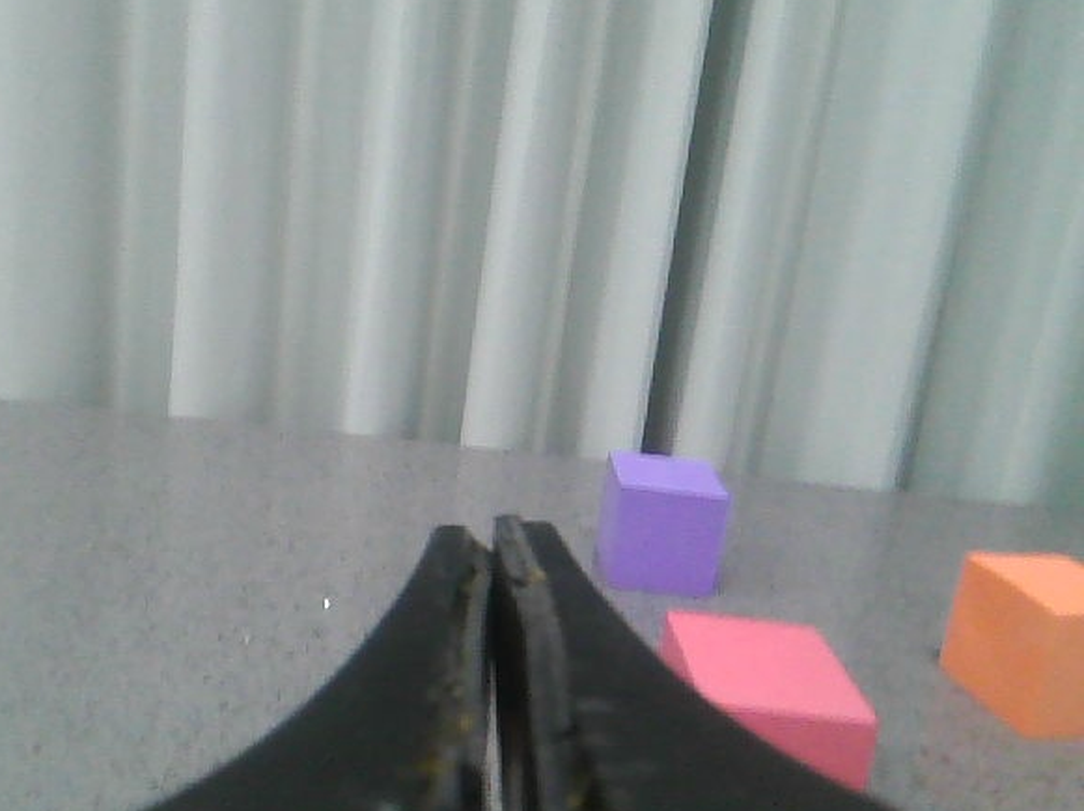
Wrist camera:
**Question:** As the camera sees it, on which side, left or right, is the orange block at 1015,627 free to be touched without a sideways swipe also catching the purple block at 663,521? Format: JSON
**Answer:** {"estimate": "right"}

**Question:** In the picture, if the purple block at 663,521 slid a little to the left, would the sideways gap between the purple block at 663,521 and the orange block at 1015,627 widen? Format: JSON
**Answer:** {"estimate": "yes"}

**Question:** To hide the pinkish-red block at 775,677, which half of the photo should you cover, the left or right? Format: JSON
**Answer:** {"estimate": "right"}

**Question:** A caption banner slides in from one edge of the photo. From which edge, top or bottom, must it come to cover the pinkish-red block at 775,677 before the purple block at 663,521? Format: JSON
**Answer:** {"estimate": "bottom"}

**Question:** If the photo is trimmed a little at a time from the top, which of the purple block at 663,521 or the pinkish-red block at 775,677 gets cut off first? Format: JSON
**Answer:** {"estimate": "the purple block"}

